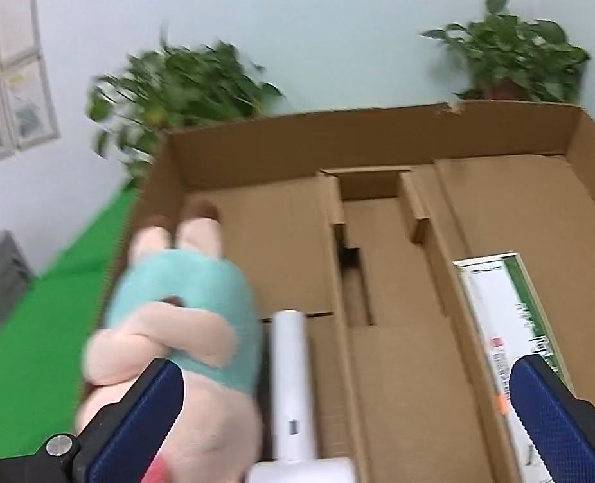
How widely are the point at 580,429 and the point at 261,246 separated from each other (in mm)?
303

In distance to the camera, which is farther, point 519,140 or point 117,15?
point 117,15

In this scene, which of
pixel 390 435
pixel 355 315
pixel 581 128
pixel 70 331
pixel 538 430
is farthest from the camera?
pixel 70 331

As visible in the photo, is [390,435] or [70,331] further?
[70,331]

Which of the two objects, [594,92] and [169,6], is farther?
[169,6]

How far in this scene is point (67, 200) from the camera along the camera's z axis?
131.6 centimetres

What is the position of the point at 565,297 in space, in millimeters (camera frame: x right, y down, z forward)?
(214, 46, 262)

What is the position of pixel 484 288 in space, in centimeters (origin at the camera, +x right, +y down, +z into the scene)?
(12.8, 3.3, 24.9)

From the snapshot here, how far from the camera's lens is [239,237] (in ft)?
1.177

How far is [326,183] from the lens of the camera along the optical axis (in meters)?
0.301

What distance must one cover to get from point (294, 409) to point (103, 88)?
3.563 ft

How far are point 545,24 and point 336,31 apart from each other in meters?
0.603

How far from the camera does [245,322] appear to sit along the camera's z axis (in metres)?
0.218

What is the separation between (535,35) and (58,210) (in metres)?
1.697

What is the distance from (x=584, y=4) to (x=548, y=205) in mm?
788

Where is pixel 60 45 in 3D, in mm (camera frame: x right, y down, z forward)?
(-827, -654, 1043)

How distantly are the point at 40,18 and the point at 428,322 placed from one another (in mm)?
1493

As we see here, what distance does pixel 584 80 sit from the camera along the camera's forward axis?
2.468 feet

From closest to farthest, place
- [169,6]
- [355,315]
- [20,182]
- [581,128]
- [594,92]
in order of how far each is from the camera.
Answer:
[355,315] → [581,128] → [594,92] → [169,6] → [20,182]

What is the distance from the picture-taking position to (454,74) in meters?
1.060

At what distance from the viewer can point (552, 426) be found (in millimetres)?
72

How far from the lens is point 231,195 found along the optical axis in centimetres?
40.2

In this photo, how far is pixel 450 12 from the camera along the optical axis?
96.2 cm
